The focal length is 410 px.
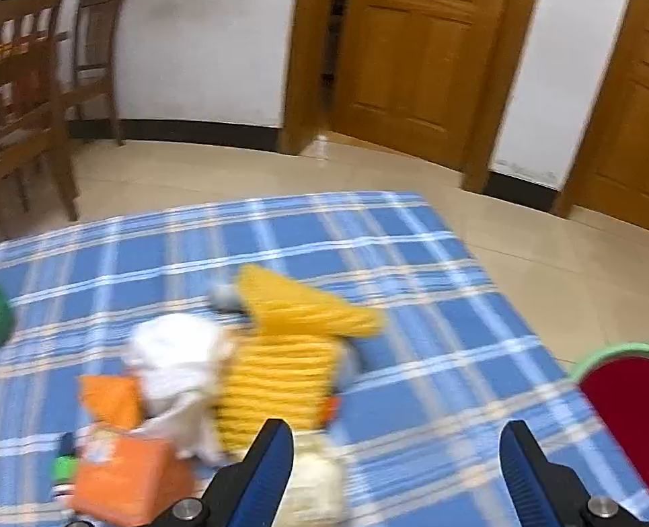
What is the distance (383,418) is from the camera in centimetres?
23.5

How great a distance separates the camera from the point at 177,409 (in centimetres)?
17.8

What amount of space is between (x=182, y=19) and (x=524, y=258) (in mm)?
1925

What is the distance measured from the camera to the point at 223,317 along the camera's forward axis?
30.0 centimetres

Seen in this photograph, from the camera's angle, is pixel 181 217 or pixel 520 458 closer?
pixel 520 458

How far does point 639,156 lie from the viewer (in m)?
1.62

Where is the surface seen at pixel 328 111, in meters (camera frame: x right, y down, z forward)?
(-0.003, -0.887, 2.303)

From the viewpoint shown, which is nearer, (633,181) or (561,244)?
(561,244)

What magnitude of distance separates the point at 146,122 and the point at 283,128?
834mm

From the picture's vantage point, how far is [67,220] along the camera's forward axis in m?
1.49

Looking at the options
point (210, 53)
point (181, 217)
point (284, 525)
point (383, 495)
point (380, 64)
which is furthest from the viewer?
point (380, 64)

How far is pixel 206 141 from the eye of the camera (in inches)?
81.93

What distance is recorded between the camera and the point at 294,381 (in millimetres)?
209

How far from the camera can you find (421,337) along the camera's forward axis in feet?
0.96

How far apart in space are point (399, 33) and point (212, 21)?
0.91m

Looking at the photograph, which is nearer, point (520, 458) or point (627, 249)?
point (520, 458)

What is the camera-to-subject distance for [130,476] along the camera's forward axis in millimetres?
148

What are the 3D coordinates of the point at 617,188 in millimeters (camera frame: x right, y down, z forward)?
(1499, -453, 1758)

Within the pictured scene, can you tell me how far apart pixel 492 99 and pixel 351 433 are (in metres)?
1.74

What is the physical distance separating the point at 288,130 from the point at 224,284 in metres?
1.77

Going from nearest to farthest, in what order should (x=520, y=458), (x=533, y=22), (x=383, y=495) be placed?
1. (x=520, y=458)
2. (x=383, y=495)
3. (x=533, y=22)

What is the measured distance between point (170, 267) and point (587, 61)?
69.52 inches

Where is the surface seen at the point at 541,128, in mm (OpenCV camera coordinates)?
(909, -622, 1561)
